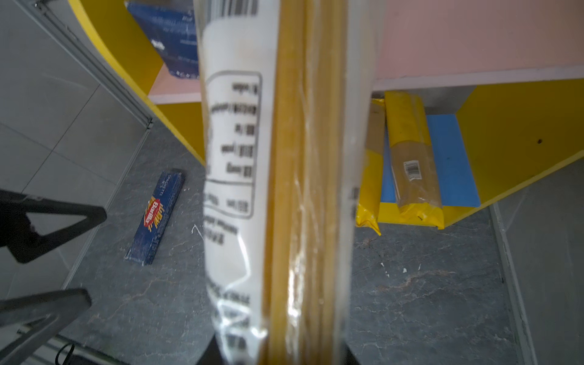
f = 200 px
Query: I need the 3D location of the red logo in the camera's coordinate frame (x right, y down, z forward). What is it in millimeters?
Result: (-382, 92, 614)
